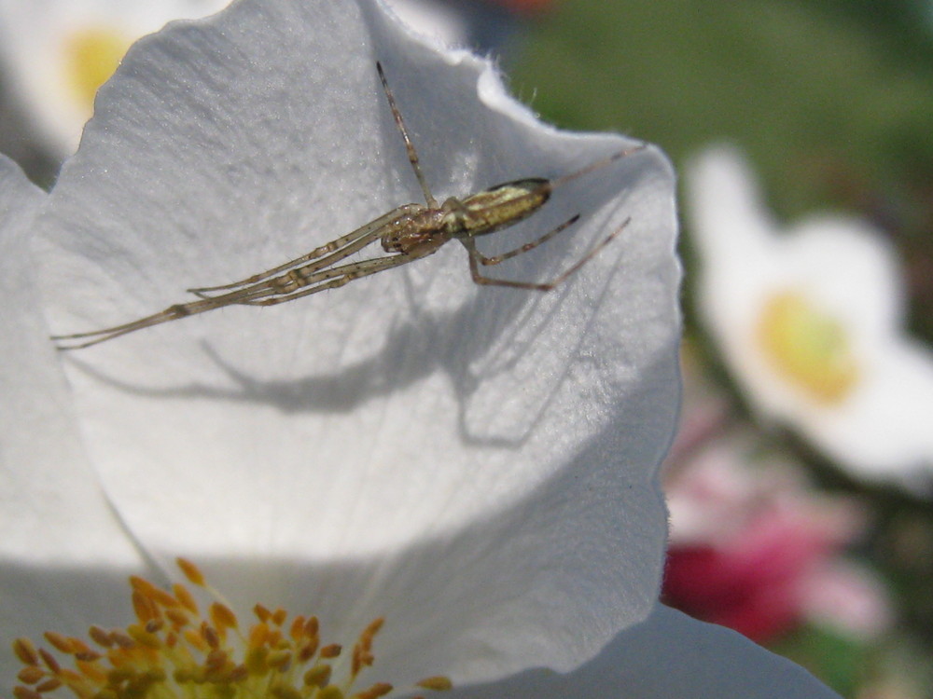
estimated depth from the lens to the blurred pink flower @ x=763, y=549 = 0.239 m
